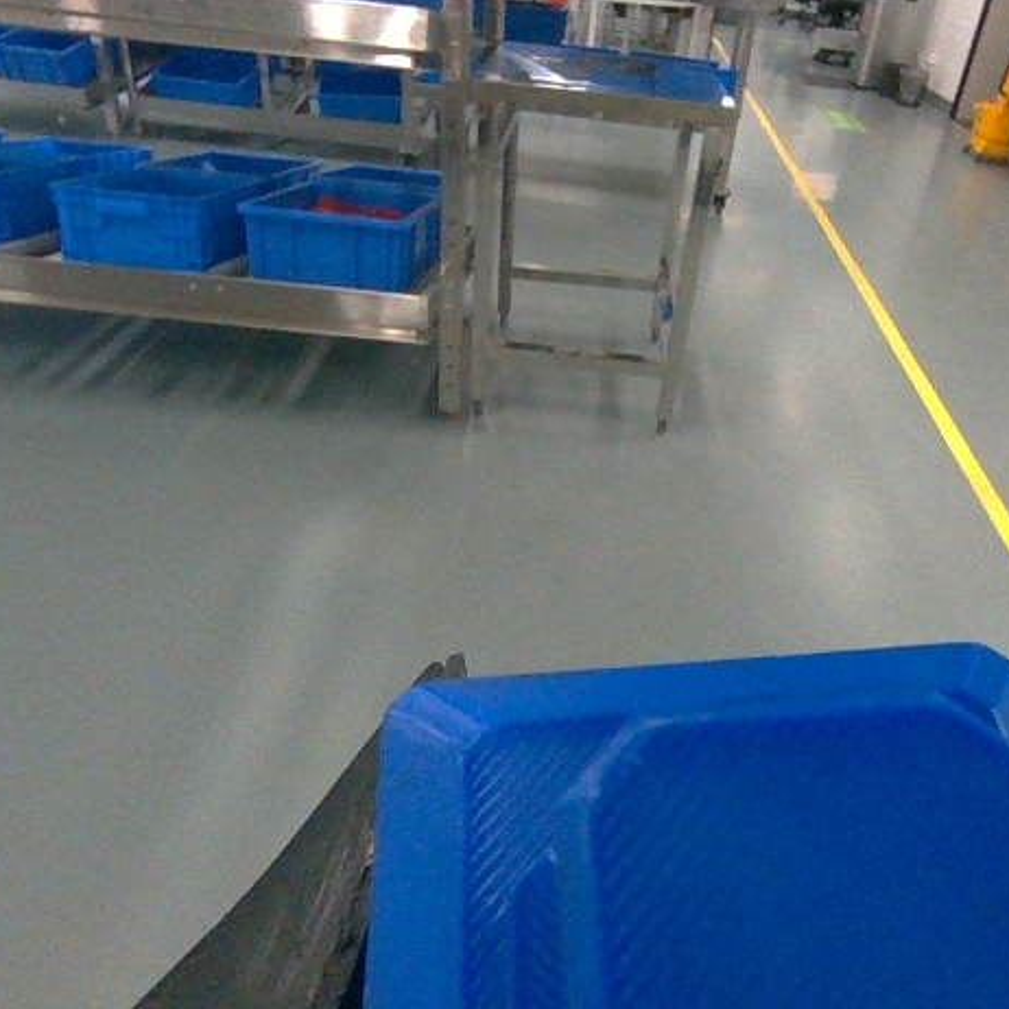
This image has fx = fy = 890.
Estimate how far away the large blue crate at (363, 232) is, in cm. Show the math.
True size ≈ 38.0 cm
Edges: (248, 222), (431, 238)
Apparent size = √((431 − 248)² + (238 − 222)²) = 184 px
Distance from the camera = focal length × true size / apparent size = 890 × 38.0 / 184 = 183.8 cm
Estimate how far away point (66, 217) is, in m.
1.82
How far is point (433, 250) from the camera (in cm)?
205.1
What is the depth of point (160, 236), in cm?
184.4
